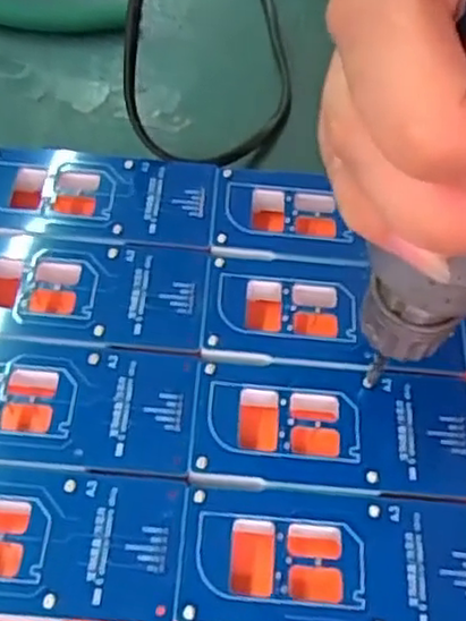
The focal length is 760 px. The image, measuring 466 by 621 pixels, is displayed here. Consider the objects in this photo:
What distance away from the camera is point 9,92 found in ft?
1.092

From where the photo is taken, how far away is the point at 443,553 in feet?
0.744

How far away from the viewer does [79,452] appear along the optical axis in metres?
0.234

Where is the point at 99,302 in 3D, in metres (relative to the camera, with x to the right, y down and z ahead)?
(-0.045, -0.004, 0.259)

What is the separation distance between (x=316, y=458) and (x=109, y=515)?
64 mm

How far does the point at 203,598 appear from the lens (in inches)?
8.51

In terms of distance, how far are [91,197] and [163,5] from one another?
14.1 cm

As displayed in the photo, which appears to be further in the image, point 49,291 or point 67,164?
point 67,164

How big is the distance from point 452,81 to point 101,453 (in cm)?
15.8

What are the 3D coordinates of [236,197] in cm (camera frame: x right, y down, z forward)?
(0.1, -4.4, 29.1)

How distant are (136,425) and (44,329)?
0.149ft

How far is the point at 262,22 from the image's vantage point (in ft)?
1.207

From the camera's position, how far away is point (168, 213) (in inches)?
10.97

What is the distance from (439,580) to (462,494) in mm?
26

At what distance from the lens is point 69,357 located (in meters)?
0.248

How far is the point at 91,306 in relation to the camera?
257 millimetres

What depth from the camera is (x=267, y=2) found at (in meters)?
0.364

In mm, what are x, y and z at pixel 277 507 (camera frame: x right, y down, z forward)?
(13, 57, 231)

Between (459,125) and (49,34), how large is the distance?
28.2cm
